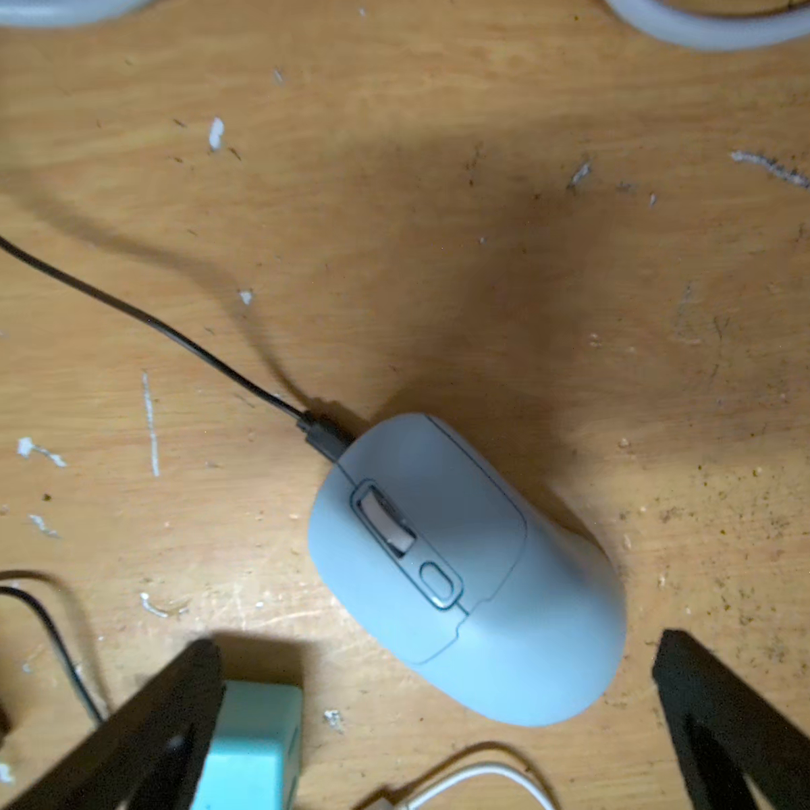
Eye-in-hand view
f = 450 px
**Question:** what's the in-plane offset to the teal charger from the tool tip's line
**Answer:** The offset is 5.2 centimeters to the left and 5.9 centimeters down.

